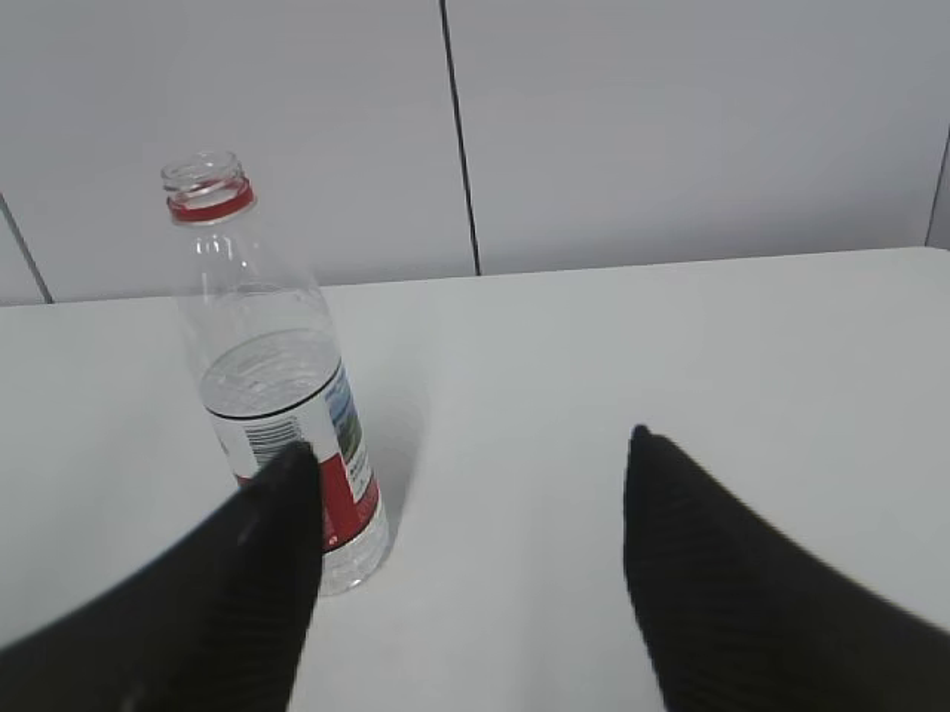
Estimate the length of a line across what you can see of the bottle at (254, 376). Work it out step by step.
True size: about 6.2 cm
Opposite edges: (200, 391), (340, 353)
Size in pixels = sqrt((340 - 200)^2 + (391 - 353)^2) = 145 px
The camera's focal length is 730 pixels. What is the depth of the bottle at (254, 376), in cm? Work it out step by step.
Distance = focal length * true size / size in pixels = 730 * 6.2 / 145 = 31.2 cm
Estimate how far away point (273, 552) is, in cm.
9.4
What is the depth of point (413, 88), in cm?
56.5
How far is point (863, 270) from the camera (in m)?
0.55
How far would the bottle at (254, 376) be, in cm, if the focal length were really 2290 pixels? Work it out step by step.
Distance = focal length * true size / size in pixels = 2290 * 6.2 / 145 = 97.9 cm
